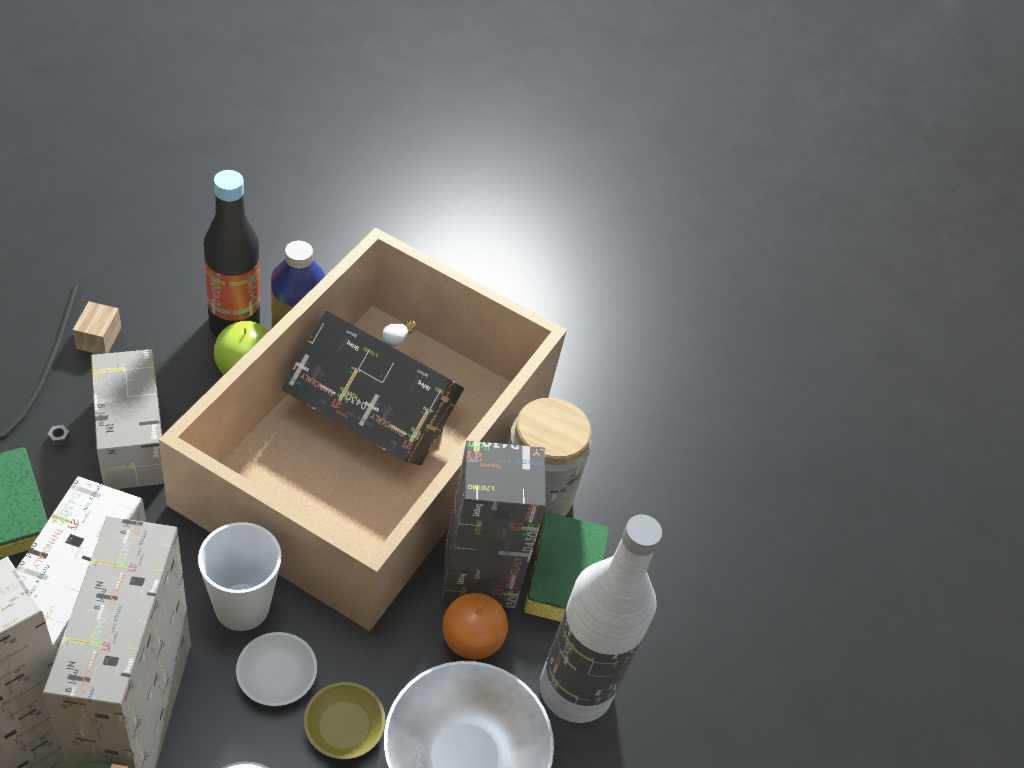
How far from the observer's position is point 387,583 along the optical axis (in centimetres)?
122.8

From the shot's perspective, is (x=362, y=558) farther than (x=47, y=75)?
No

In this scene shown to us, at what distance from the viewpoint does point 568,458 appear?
127.3 centimetres

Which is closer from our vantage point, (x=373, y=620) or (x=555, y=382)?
(x=373, y=620)

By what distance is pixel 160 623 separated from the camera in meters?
1.05

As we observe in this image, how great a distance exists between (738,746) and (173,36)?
1263mm

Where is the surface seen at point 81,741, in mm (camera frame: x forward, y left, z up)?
(1014, 353, -293)

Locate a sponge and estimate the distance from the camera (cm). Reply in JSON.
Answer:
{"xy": [562, 562], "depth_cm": 130.5}

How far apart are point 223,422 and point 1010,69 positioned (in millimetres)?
1484

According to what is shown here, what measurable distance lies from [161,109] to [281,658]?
847mm

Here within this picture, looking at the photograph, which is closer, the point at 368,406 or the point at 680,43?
the point at 368,406

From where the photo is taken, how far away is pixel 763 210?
1756 mm

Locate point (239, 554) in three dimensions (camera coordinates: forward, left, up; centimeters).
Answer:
(123.4, 27.2, -17.0)

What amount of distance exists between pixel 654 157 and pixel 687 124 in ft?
0.33

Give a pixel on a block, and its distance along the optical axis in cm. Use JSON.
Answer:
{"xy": [97, 328], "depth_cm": 140.8}

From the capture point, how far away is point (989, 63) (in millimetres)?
2075

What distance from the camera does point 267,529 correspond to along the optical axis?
123.0 cm

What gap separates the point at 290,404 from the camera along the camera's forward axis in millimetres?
1420

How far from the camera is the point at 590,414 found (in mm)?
1479
